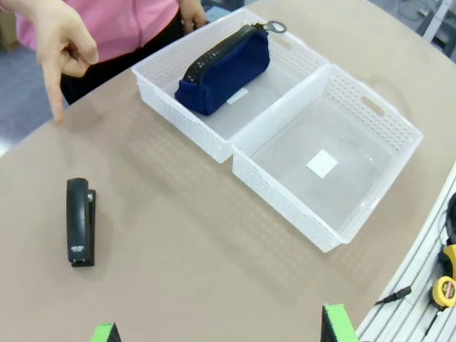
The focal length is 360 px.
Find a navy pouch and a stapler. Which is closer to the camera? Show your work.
Navy pouch: pixel (224, 68), depth ~ 58.0 cm
Stapler: pixel (79, 223), depth ~ 47.1 cm
Comparison: 47.1 < 58.0
Closer: stapler
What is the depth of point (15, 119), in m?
1.722
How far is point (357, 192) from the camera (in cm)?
56.8
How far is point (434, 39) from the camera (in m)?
2.005
